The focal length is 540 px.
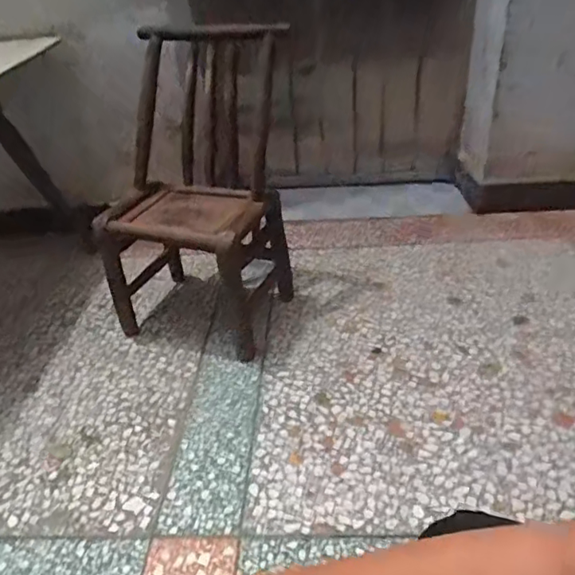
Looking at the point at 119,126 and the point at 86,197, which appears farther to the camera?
the point at 86,197

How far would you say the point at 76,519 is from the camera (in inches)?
37.13

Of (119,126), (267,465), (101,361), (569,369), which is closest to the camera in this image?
(267,465)

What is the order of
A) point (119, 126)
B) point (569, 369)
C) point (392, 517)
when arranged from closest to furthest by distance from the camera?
point (392, 517) < point (569, 369) < point (119, 126)

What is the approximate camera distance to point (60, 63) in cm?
133.7

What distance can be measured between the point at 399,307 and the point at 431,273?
7.25 inches

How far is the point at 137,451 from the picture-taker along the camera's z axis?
105.0cm

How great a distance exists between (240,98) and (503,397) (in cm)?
94.8

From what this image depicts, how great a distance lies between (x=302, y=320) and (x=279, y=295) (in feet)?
0.338

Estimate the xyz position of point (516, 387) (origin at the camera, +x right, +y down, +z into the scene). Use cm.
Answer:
(47.8, 20.9, 112.8)

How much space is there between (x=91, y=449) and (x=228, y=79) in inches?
33.31

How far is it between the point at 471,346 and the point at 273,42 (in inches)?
32.01

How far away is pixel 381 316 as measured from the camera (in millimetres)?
1333

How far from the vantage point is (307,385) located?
45.63 inches

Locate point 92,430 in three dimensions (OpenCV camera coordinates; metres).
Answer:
(-0.399, 0.293, 1.108)

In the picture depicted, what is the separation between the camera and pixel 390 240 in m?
1.601

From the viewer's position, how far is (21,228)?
1.570 m

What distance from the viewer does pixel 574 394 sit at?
3.574 ft

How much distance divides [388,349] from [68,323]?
2.734 feet

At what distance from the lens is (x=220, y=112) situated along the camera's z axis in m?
1.278

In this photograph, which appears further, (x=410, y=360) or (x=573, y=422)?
(x=410, y=360)

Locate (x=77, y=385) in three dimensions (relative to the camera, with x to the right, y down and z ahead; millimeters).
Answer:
(-473, 222, 1219)

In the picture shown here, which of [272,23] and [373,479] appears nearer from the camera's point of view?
[373,479]
